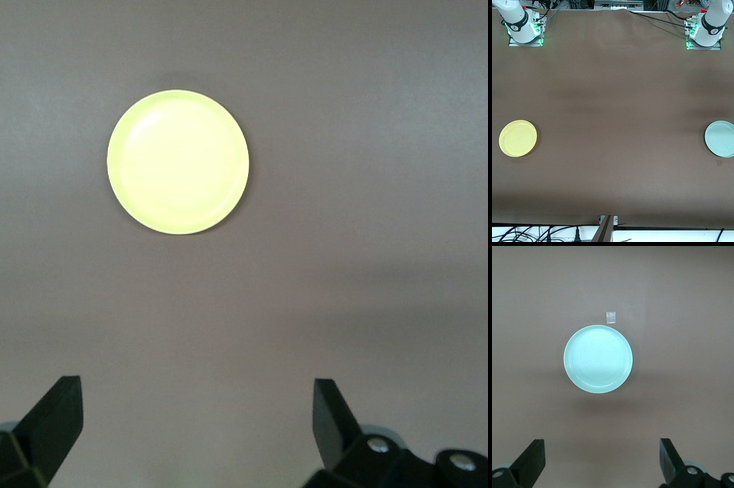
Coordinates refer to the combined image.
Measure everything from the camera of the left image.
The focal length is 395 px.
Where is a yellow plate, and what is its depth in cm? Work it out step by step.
Position in the image: (179, 161)
Endpoints: (178, 90), (178, 234)
Size in the image = 234 − 90 = 144 px
Real size ≈ 18.6 cm
Depth = focal length × real size ÷ size in the image = 395 × 18.6 ÷ 144 = 51.0 cm
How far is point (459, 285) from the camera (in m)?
0.553
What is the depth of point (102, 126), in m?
0.521
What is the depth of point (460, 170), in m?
0.527
